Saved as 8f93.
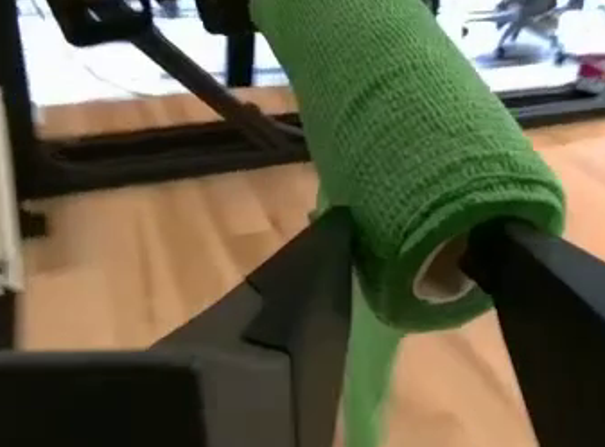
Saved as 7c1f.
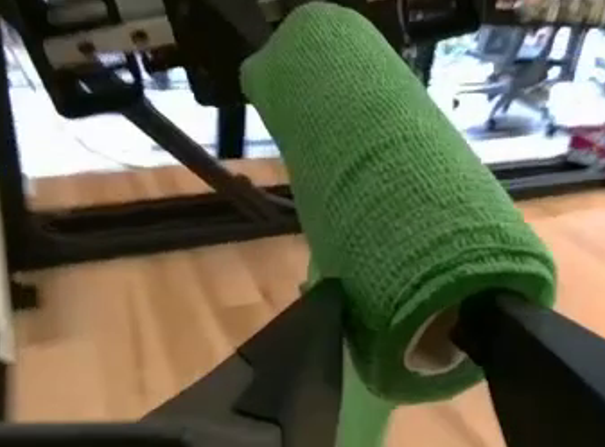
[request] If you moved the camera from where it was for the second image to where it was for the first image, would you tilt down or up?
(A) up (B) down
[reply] (B)
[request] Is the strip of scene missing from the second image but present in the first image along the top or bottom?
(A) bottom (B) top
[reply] (A)
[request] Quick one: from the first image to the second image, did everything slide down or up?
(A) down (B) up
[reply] (A)
